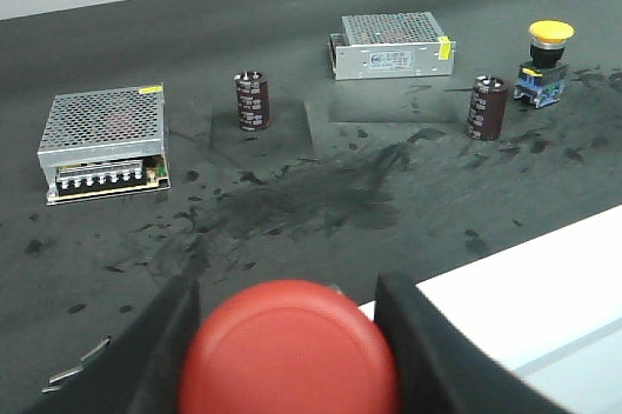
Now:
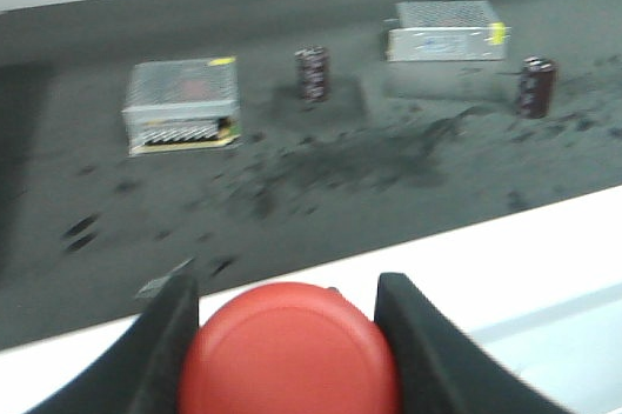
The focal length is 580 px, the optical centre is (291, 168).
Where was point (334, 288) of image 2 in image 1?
hidden
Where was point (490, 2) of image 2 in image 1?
[435, 13]
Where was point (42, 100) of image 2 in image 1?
out of view
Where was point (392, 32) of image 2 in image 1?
[335, 49]
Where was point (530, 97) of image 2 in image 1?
[483, 117]
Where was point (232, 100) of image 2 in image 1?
[162, 135]
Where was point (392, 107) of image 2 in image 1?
[338, 134]
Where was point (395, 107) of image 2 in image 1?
[341, 133]
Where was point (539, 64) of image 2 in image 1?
[491, 83]
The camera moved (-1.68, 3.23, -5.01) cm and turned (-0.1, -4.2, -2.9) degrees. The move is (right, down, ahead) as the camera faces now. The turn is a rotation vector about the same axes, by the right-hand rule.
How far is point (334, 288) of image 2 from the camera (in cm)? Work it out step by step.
In image 1: hidden, so can't triangulate
Estimated depth ≈ 34.3 cm
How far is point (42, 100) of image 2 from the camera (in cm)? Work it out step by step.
In image 1: out of view, so can't triangulate
Estimated depth ≈ 63.2 cm
